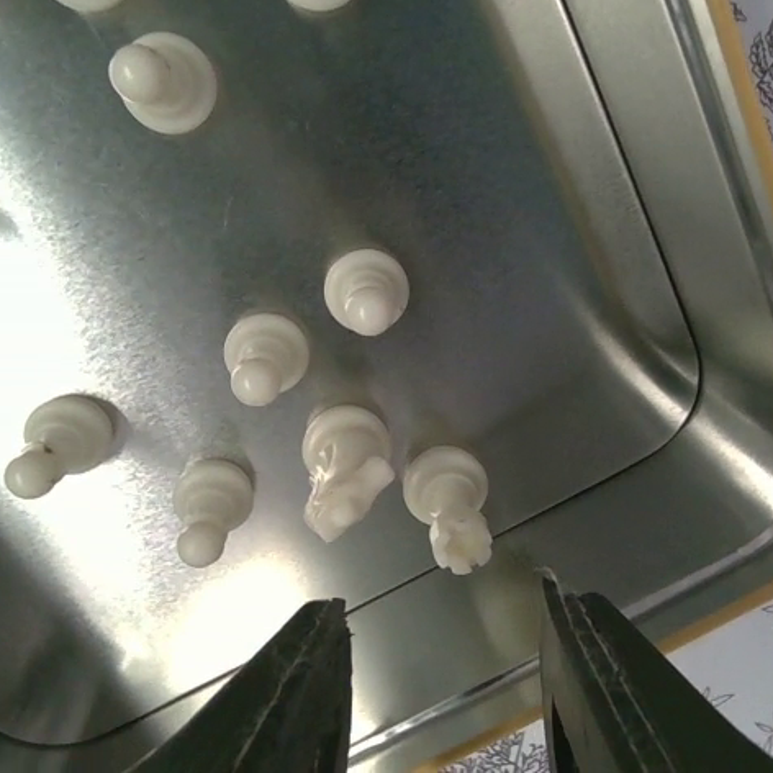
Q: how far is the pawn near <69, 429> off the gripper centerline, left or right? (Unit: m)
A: left 0.074
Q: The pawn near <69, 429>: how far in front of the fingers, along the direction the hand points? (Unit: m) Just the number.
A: 0.042
